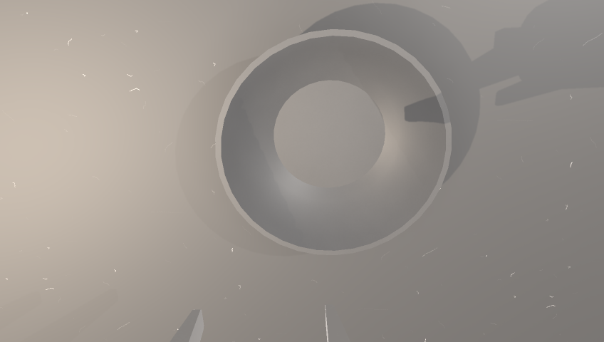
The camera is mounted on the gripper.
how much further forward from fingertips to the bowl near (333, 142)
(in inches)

5.2 in

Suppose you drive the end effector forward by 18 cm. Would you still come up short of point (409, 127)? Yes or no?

No

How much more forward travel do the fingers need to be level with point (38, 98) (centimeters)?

13.6 cm

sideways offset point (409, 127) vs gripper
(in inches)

2.9 in to the right

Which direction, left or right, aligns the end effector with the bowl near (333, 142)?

Right

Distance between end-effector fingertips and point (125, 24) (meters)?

0.180 m

